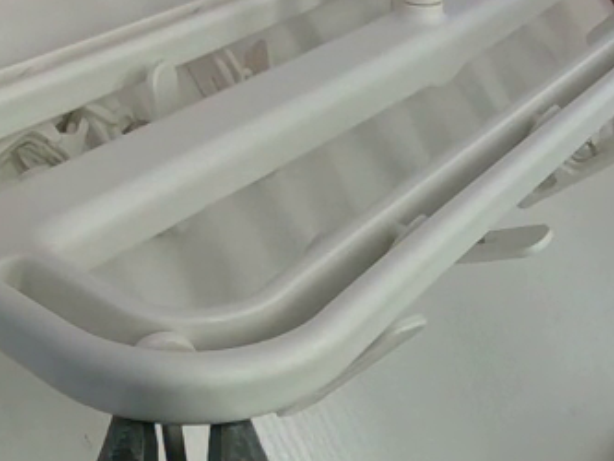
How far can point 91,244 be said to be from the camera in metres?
0.15

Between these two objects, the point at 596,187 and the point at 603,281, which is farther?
the point at 596,187

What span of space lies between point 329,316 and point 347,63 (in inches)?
4.09

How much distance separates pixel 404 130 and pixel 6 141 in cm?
17.7

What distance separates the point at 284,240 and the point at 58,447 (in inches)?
4.36

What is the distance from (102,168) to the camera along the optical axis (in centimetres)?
16.6

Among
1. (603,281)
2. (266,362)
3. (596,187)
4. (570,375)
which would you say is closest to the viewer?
(266,362)

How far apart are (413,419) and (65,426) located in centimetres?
12.9

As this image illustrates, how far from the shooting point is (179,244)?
0.852 ft

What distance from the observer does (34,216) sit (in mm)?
148

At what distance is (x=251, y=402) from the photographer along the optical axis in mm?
119

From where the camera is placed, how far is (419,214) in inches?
6.64

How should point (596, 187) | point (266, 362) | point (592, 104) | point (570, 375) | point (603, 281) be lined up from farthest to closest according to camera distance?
point (596, 187) → point (603, 281) → point (570, 375) → point (592, 104) → point (266, 362)

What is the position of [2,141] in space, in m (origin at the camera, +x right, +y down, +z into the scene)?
(-0.083, -0.024, 0.211)

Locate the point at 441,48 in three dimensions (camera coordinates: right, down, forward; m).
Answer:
(0.037, -0.051, 0.240)

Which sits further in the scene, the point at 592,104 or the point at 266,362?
the point at 592,104

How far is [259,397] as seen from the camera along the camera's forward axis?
0.12 metres

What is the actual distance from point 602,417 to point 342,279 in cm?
23.6

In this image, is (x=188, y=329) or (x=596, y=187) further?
(x=596, y=187)

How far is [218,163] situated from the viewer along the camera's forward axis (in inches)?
7.02

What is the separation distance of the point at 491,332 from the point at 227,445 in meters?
0.23

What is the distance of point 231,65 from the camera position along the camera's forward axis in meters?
0.28

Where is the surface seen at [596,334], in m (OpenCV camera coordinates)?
(0.125, 0.047, 0.364)
